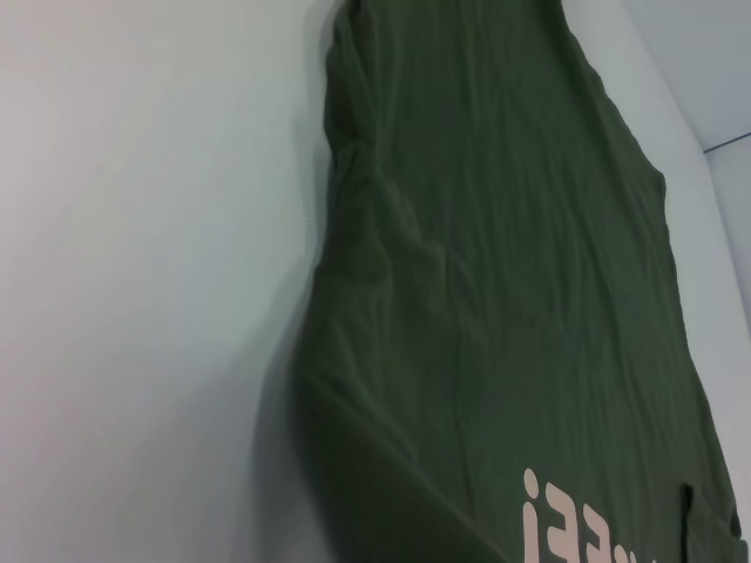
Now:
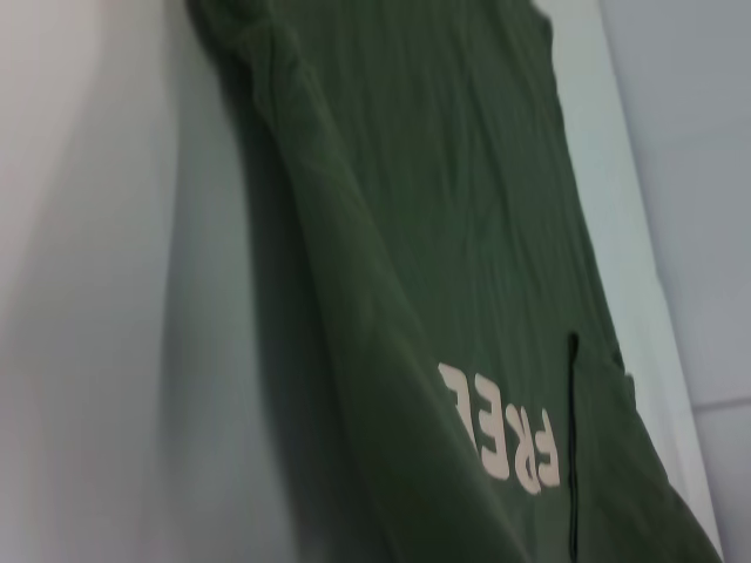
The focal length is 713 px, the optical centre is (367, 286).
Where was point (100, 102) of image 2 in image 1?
[245, 379]
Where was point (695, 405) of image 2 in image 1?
out of view
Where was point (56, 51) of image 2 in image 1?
[210, 329]
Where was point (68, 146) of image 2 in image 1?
[209, 433]
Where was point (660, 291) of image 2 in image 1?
out of view
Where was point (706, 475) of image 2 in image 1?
out of view
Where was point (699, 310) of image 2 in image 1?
out of view
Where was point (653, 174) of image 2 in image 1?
out of view
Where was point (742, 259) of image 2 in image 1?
out of view
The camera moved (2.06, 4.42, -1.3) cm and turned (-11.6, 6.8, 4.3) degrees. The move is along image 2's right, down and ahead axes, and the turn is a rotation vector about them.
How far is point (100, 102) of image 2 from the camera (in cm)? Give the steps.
In image 1: (245, 379)
Lens distortion: small
Corrected for the turn = (245, 379) rotated by (11.6, -6.8, -4.3) degrees = (159, 247)
Parallax in y = 247 - 102 = 145 px
Pixels from centre = 247 - 286 = -39 px
Depth = (focal length × move down - pixels from centre × move ahead) / parallax = (713 × 4.42 - (-39) × (-1.3)) / 145 = (3151.46 - 50.7) / 145 = 3100.76 / 145 = 21.4 cm
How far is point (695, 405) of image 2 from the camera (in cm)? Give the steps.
In image 1: out of view, so can't triangulate
Depth ≈ 89.7 cm
